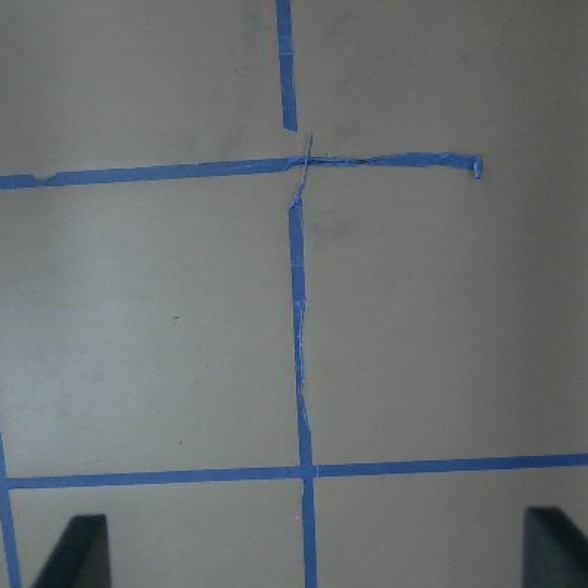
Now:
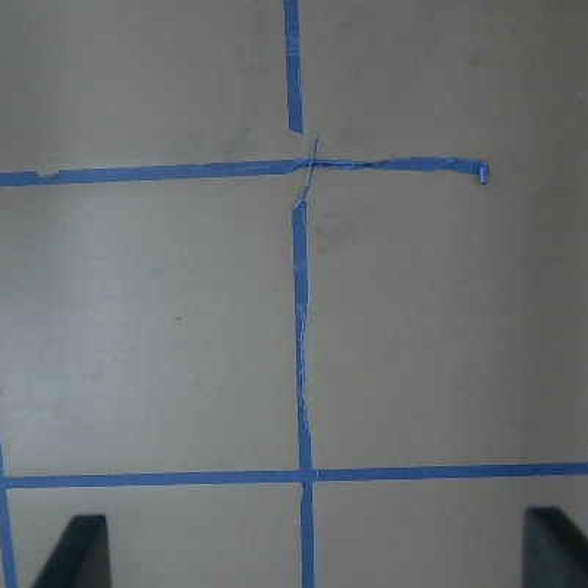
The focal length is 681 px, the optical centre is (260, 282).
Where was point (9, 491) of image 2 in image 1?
[12, 492]
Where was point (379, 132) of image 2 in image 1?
[373, 129]
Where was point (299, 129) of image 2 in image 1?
[294, 127]
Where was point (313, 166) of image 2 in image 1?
[308, 164]
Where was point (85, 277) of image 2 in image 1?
[84, 278]
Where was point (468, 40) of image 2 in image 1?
[460, 36]
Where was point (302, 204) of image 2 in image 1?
[298, 202]
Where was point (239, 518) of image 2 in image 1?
[241, 515]
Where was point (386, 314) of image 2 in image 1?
[383, 310]
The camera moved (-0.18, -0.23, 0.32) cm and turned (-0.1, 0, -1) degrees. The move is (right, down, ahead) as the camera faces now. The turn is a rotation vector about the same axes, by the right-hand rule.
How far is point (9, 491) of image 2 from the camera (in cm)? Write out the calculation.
In image 1: (12, 492)
Lens distortion: small
With the camera's turn undone = (12, 492) rotated by (0.1, 0, 1) degrees = (9, 486)
Disparity in y = 486 − 491 = -5 px, too small to triangulate
Depth by eye ≈ 54.6 cm
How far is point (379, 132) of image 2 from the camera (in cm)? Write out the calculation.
In image 1: (373, 129)
Lens distortion: small
With the camera's turn undone = (373, 129) rotated by (0.1, 0, 1) degrees = (376, 130)
Disparity in x = 376 − 379 = -3 px, too small to triangulate
Depth by eye ≈ 48.4 cm
